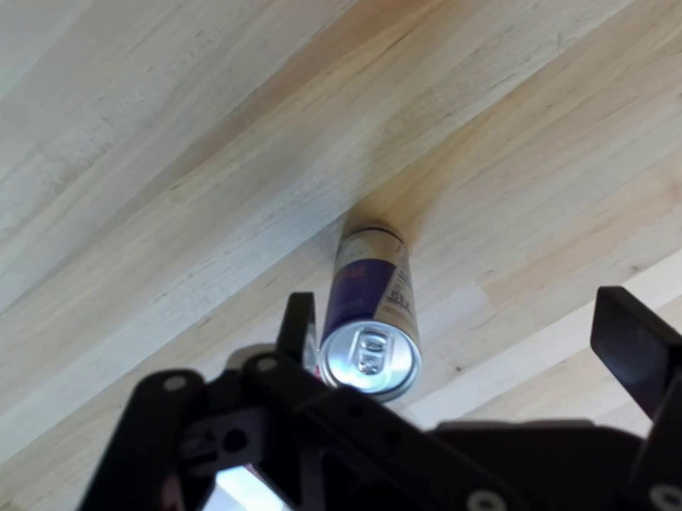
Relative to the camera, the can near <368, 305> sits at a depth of 0.264 m.
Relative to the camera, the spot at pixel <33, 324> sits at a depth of 0.432 m.
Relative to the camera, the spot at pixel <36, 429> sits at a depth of 0.480 m.
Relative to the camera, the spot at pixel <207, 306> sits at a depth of 0.413 m.
